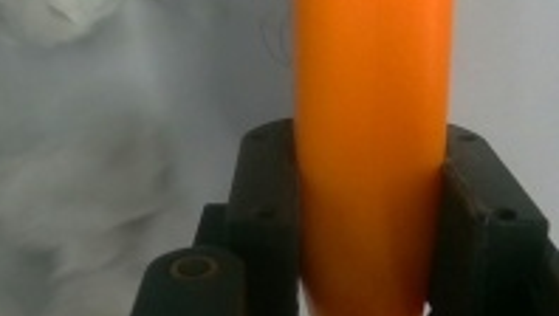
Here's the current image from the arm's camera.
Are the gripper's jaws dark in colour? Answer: Yes, they are dark.
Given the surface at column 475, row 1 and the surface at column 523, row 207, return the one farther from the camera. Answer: The surface at column 475, row 1
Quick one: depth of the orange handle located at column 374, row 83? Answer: 0.083 m
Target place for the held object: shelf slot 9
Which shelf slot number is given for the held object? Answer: The held object should go in shelf slot 9.
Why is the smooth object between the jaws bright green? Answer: The smooth object between the jaws is orange, not green.
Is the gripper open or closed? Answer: The gripper is closed around the object between its jaws.
